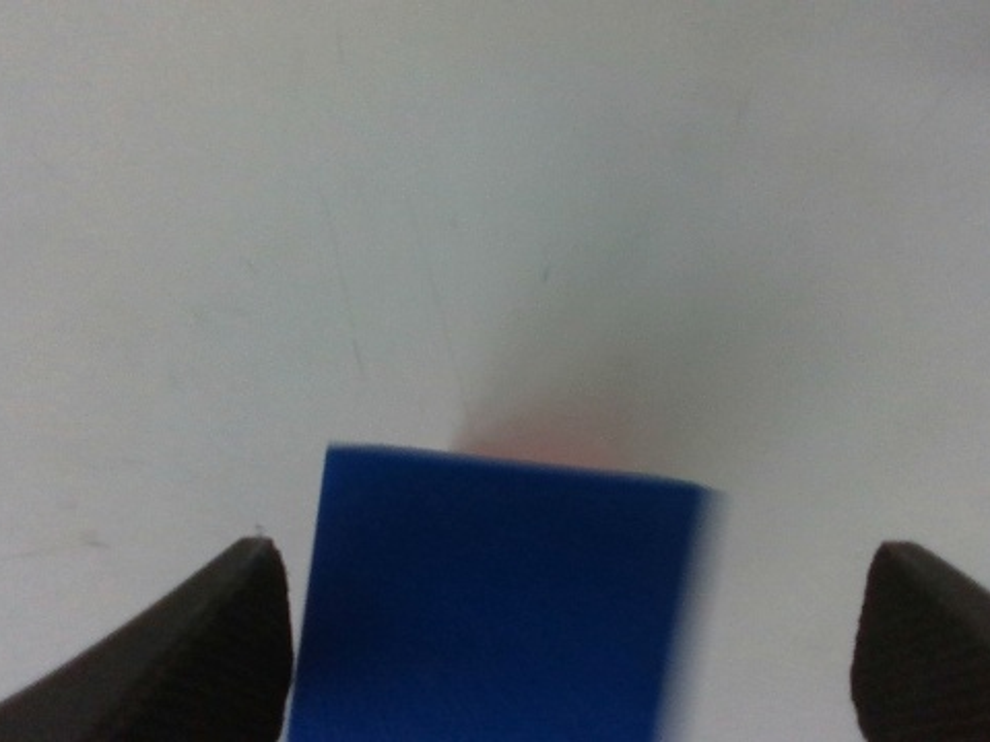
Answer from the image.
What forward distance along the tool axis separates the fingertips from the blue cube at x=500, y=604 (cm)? around 1.5 cm
